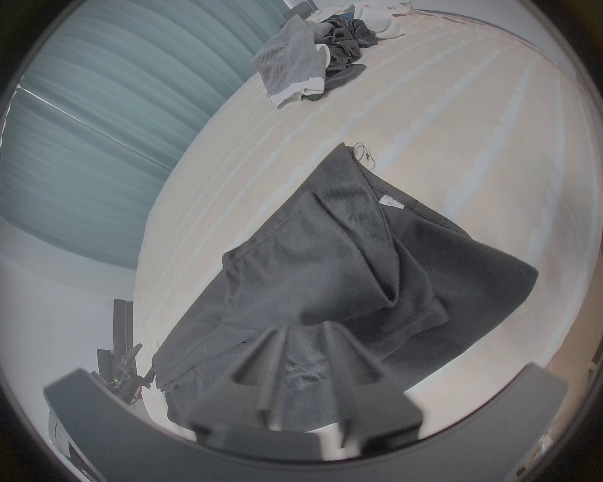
Prompt: Pixel (199,252) is how far from the camera? In mm, please. Roughly is fine. Leave out the unit.
Response: 281

Prompt: Pixel (268,121) is how far from the camera? In mm, please. Roughly is fine. Leave out the unit.
Response: 298

Prompt: Pixel (206,114) is how far from the camera? In mm, please. Roughly is fine. Leave out the unit.
Response: 941

